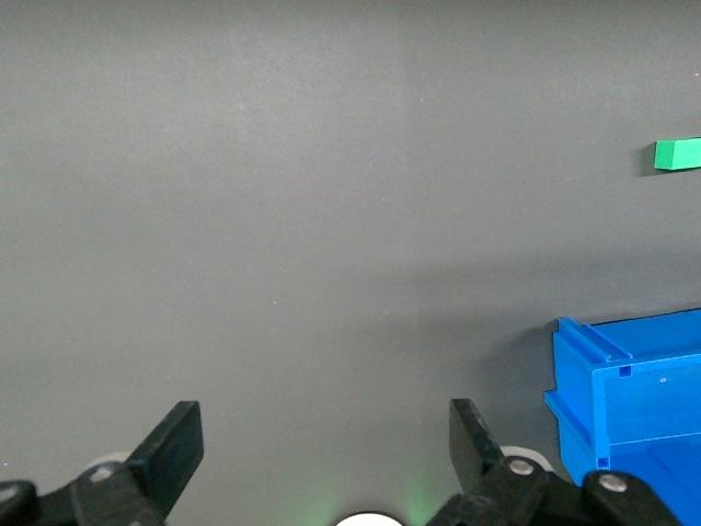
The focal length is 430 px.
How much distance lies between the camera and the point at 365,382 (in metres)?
0.64

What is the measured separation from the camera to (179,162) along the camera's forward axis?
1.850 ft

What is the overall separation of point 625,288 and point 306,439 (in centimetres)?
52.1

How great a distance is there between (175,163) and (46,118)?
0.18m

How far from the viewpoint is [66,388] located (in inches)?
25.56

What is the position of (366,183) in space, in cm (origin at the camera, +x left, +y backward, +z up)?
(-1.7, -56.6, 11.2)

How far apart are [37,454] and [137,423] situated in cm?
17.9

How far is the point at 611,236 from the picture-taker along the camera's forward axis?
0.58 m

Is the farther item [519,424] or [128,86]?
[519,424]

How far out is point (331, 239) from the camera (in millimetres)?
585

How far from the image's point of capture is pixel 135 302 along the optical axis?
0.61 m

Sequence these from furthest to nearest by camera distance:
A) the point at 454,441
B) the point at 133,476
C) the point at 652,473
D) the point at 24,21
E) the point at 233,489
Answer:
1. the point at 233,489
2. the point at 652,473
3. the point at 24,21
4. the point at 454,441
5. the point at 133,476

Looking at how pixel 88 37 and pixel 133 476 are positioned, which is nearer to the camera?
pixel 133 476

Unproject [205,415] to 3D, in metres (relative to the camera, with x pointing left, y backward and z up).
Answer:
(0.230, -0.655, -0.230)

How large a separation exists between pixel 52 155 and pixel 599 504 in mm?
689

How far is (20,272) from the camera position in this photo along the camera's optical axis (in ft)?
1.99

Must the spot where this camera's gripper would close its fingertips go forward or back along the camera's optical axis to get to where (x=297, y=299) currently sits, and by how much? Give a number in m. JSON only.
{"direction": "forward", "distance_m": 0.443}

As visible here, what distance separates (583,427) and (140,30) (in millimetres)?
748

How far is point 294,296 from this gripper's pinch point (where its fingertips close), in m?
0.45

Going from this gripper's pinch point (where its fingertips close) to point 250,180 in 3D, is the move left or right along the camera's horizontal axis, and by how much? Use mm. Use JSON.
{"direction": "left", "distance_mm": 128}

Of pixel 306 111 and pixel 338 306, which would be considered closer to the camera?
pixel 306 111

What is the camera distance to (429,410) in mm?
645

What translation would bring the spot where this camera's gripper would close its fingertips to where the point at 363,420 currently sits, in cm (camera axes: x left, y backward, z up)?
(-2.4, -48.7, -17.2)

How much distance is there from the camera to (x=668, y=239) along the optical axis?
575mm

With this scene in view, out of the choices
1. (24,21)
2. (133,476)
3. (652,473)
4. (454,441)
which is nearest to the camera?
(133,476)

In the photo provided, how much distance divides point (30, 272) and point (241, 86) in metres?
0.41

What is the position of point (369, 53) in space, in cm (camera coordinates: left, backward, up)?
(-2.0, -52.7, 26.8)
